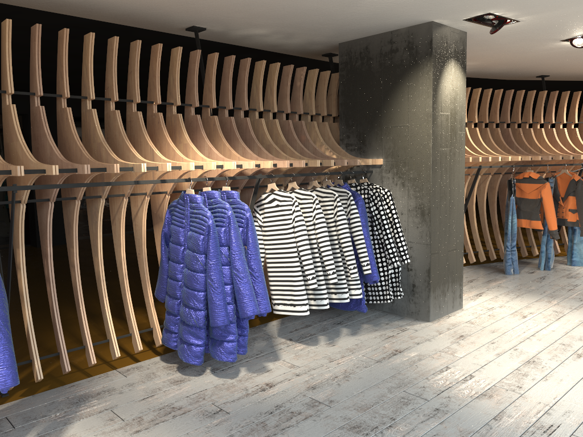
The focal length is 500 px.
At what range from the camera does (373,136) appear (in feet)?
16.7

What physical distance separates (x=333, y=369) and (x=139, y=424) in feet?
4.72

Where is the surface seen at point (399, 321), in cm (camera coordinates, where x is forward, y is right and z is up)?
(484, 104, -107)

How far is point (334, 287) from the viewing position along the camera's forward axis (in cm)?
442

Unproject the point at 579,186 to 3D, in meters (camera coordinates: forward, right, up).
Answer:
(6.69, 3.82, 0.30)

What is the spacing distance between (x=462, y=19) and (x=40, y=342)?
15.5 feet

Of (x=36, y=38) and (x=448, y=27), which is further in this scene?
(x=448, y=27)

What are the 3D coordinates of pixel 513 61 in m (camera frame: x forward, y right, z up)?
(6.54, 2.87, 1.92)

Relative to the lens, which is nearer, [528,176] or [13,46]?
[13,46]

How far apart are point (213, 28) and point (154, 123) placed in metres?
1.14

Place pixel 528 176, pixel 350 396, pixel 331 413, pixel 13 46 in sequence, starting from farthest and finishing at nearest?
pixel 528 176
pixel 13 46
pixel 350 396
pixel 331 413

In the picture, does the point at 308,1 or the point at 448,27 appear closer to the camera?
the point at 308,1

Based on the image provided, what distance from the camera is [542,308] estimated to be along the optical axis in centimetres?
517

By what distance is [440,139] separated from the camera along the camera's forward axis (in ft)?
15.5

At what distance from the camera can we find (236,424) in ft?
9.84

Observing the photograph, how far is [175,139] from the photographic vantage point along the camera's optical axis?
14.2 ft

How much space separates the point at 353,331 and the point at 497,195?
15.0 meters

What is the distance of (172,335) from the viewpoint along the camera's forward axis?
3.82m

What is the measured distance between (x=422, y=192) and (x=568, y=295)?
2339 mm

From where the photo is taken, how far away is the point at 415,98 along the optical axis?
15.5ft

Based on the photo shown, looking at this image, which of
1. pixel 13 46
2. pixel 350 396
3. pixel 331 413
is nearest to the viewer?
pixel 331 413

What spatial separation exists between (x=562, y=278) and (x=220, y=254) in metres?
4.89

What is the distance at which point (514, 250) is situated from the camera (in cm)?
663
